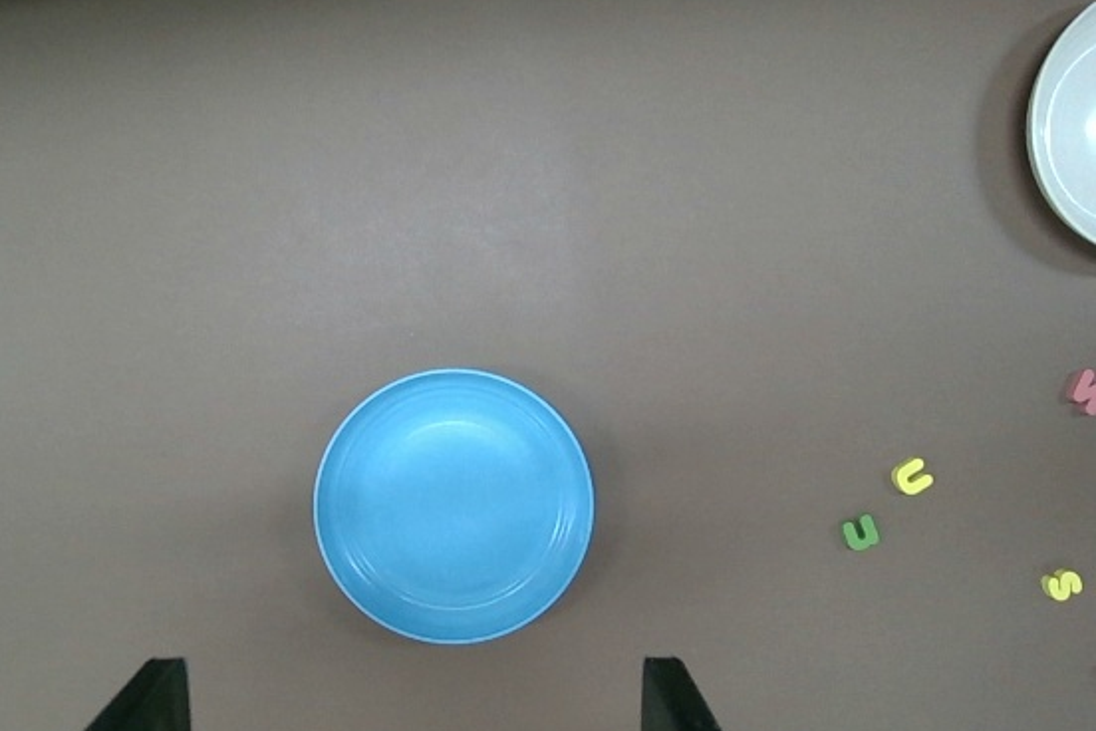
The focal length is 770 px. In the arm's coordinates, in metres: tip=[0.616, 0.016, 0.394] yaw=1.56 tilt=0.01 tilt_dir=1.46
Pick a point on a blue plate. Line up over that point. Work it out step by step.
Blue plate: at (453, 485)
Where the gripper would land: (449, 421)
Error right in the picture: about 0.003 m
Error up in the picture: about -0.048 m
Picture right, in the arm's axes = (cos(yaw), sin(yaw)) = (cos(1.56), sin(1.56)) = (0.011, 1.000)
Picture up, in the arm's axes = (-sin(yaw), cos(yaw)) = (-1.000, 0.011)
Move = error right * picture right + error up * picture up = 0.003 * (0.011, 1.000) + (-0.048) * (-1.000, 0.011) = (0.048, 0.002) m
Goal = tip + move = (0.616, 0.016) + (0.048, 0.002) = (0.664, 0.018) m
Distance to move = sqrt(0.048^2 + 0.002^2) = 0.048 m
Lined up before moving (within 0.02 m)? 0.048 >= 0.02, so no
